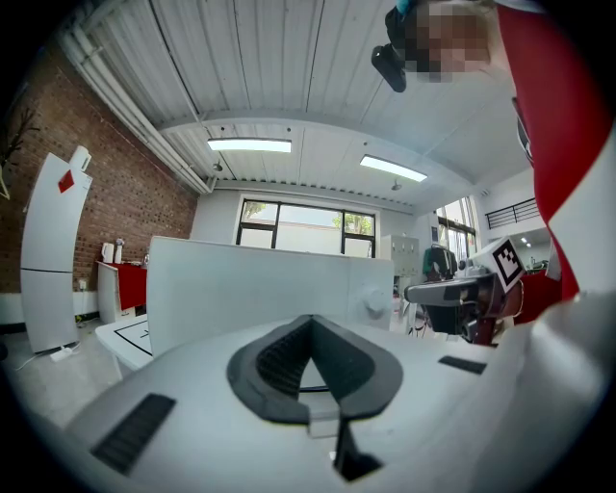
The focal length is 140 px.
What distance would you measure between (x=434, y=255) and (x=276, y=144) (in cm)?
443.7

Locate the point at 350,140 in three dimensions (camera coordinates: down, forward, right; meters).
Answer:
(-1.567, 1.813, 0.617)

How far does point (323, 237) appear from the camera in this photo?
3511 mm

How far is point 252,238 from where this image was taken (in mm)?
3293

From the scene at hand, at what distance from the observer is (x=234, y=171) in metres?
2.706

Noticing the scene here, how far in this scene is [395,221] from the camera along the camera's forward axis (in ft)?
11.774

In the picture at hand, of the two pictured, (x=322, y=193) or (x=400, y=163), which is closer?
(x=400, y=163)

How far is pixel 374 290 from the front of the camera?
237mm

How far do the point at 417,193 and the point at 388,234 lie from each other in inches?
49.87

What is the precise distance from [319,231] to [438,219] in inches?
163.76

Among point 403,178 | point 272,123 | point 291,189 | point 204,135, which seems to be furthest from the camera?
point 291,189

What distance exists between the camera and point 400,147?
5.069 ft

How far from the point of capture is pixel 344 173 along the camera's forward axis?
2.669 m

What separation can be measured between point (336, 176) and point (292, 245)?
1804mm

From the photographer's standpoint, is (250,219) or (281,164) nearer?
(281,164)

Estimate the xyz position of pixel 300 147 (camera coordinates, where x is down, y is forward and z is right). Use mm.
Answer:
(-1586, 2067, -129)

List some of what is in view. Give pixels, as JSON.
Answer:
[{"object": "microwave", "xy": [259, 285]}]

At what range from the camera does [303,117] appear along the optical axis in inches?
54.75
